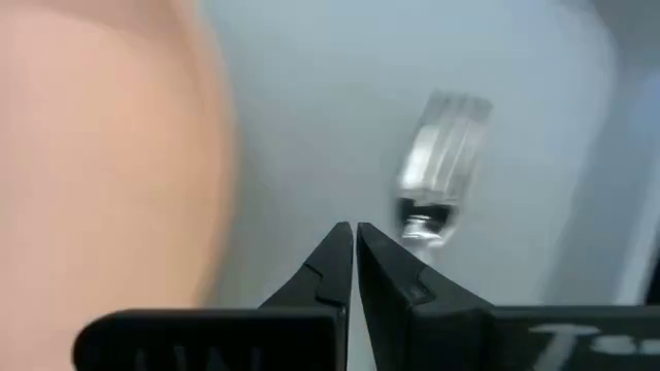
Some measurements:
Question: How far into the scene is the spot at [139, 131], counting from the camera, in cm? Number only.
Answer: 16.1

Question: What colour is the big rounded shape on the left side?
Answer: Pale peachy pink

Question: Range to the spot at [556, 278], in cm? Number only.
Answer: 15.5

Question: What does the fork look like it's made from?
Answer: It seems to be made of shiny metal.

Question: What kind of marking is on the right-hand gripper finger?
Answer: Pale lettering, partly cut off

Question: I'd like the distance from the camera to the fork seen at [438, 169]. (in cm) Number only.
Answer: 16.4

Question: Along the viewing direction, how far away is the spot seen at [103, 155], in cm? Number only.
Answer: 16.2

